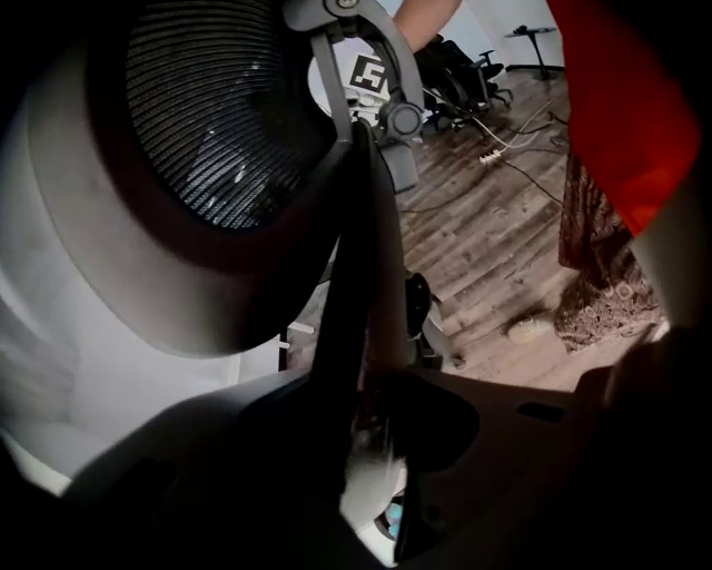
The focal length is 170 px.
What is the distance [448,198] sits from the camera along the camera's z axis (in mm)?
1193

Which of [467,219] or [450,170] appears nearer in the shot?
[467,219]

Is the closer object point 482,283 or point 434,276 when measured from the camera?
point 482,283

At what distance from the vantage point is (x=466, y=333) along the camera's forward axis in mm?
793

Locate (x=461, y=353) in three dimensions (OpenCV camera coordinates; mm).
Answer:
(562, 375, 774)

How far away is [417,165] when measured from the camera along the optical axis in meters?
1.639

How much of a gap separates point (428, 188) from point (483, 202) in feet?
1.896

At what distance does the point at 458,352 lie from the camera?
0.785 meters

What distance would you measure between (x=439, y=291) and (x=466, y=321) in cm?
25.3

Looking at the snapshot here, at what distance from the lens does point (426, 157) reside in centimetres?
158.5

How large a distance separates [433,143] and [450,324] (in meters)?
2.132

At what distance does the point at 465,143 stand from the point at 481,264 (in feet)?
4.727

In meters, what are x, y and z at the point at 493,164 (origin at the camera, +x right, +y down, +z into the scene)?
(1.121, -0.975, 0.965)

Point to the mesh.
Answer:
(213,121)

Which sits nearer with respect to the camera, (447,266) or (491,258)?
(491,258)

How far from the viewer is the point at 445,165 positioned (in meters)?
1.337

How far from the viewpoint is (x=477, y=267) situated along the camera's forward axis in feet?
2.860

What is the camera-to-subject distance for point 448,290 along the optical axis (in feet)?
3.142
